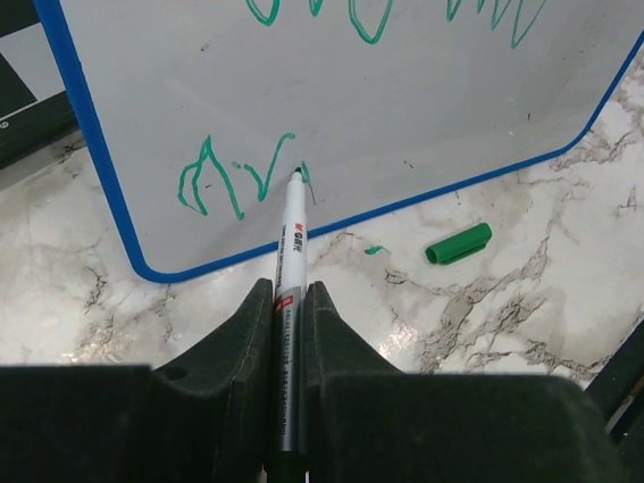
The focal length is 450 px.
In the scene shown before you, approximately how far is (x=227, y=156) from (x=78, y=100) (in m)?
0.06

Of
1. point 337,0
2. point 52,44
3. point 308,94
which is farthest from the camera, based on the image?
point 308,94

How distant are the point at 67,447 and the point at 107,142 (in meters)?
0.14

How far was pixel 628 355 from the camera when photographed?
0.29 meters

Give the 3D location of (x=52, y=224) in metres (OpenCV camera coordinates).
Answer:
(-0.127, -0.008, 0.205)

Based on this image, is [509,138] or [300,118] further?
[509,138]

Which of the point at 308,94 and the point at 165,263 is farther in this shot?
the point at 165,263

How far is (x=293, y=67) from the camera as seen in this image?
16.2cm

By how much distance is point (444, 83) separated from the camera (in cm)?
20.6

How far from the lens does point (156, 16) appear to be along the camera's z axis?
12.8cm

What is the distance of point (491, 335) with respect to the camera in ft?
0.85

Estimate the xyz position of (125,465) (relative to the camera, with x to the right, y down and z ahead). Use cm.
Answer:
(-1.7, 1.9, 3.7)

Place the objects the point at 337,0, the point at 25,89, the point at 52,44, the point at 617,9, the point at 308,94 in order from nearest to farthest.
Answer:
the point at 52,44, the point at 337,0, the point at 308,94, the point at 25,89, the point at 617,9

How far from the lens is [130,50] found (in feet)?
0.43

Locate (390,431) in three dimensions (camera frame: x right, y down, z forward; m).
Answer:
(0.005, 0.013, 0.032)

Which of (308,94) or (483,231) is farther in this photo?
(483,231)

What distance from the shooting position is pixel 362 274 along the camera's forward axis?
245 millimetres

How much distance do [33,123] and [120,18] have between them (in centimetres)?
10.2

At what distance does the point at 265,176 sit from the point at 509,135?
156mm

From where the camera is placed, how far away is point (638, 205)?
0.32 metres

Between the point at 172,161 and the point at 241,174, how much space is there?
1.20 inches

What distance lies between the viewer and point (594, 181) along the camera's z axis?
0.32 m

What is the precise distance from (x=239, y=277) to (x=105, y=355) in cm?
7.0
